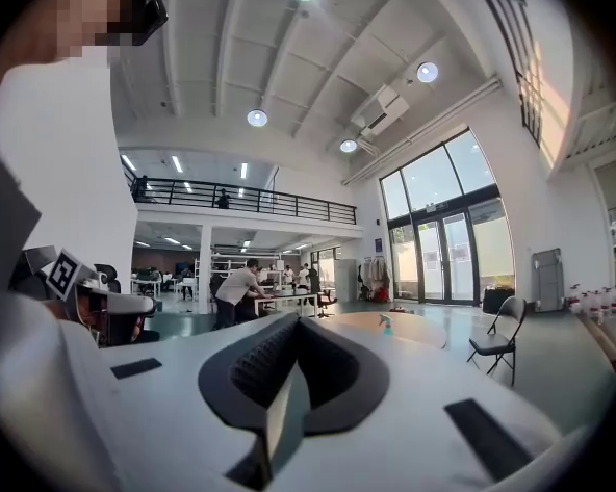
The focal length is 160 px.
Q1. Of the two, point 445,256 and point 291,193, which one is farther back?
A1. It's point 291,193.

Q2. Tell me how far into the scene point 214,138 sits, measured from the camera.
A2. About 373 cm from the camera.

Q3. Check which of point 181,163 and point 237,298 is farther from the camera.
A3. Point 181,163, by depth.

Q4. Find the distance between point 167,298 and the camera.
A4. It's roughly 476 cm from the lens.

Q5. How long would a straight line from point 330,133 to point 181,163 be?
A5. Roughly 616 cm in a straight line.

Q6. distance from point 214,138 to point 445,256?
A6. Best guess: 720 cm.

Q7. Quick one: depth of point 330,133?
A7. 469 cm or so.

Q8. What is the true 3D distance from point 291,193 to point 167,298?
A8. Around 629 cm.

